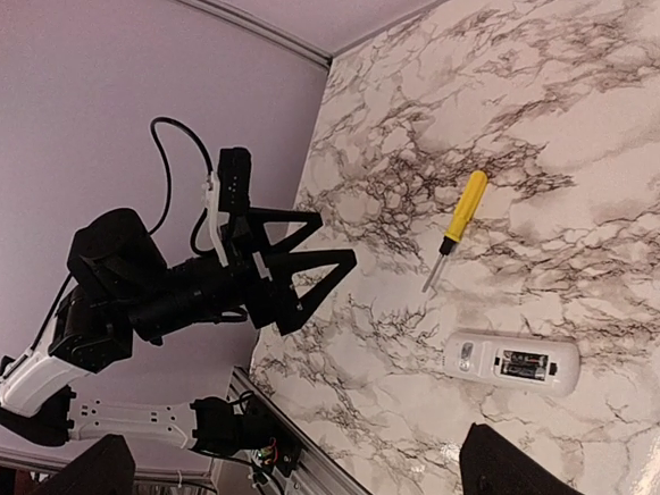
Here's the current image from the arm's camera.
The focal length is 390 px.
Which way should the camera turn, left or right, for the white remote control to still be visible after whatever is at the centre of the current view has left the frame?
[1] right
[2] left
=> 1
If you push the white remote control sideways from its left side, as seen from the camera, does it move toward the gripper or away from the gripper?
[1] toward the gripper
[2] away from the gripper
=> 2
